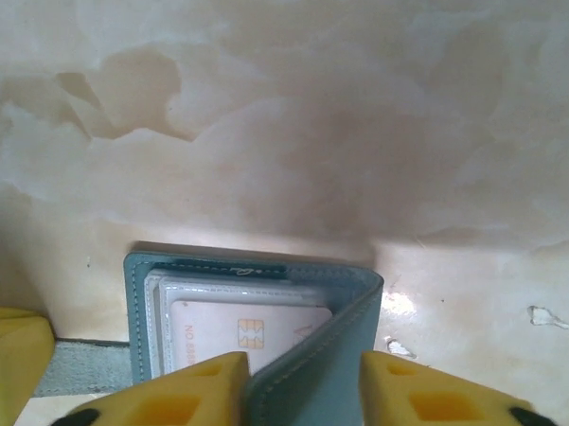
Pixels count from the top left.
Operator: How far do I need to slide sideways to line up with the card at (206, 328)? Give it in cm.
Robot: Close to 3.5 cm left.
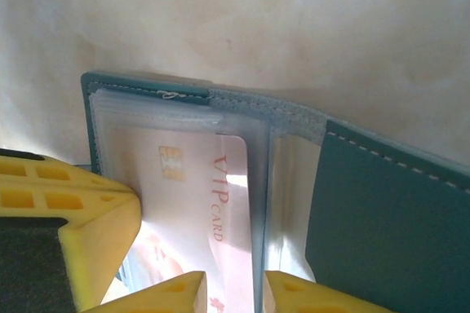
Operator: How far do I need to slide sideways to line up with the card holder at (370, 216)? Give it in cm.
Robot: Close to 3.1 cm right.
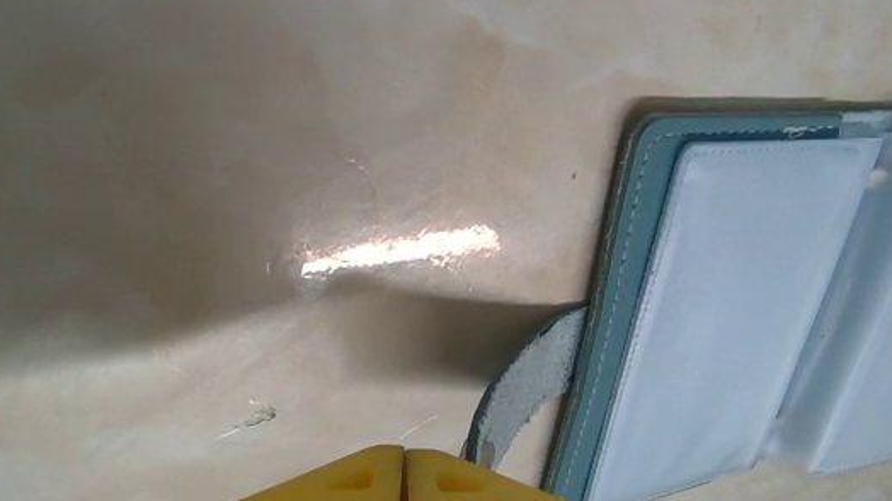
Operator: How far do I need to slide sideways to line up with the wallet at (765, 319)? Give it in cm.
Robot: Close to 8.4 cm right.
